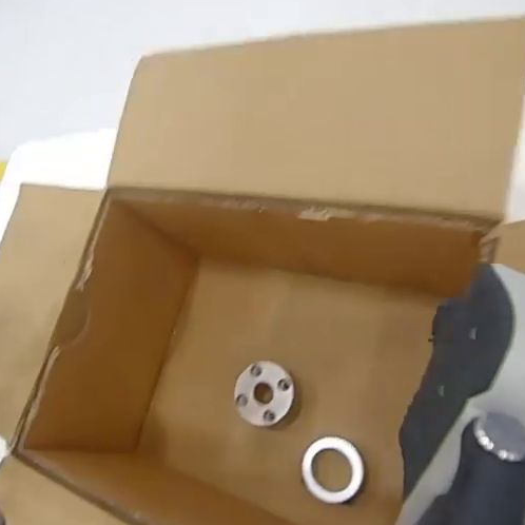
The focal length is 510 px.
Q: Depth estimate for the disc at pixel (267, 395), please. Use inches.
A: 18.1 in
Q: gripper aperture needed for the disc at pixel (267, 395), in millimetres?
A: 56 mm
